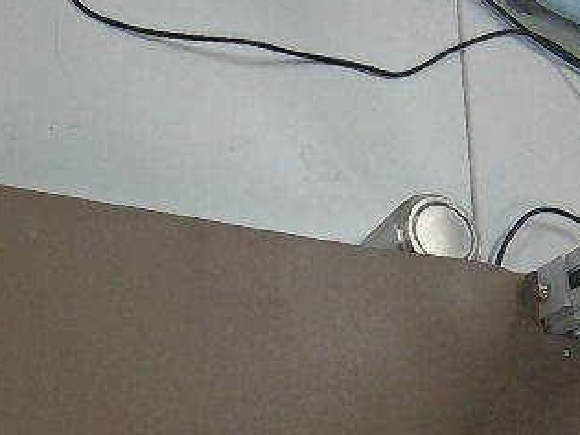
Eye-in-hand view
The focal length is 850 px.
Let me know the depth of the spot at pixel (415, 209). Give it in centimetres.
Maybe 49.8 centimetres.
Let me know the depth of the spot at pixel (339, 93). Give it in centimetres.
Maybe 58.3 centimetres.
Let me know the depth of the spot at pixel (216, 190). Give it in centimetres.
Maybe 51.8 centimetres.
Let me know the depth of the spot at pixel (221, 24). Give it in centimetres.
Maybe 57.3 centimetres.
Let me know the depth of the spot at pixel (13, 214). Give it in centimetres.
Maybe 35.2 centimetres.
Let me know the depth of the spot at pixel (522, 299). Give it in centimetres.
Maybe 42.1 centimetres.
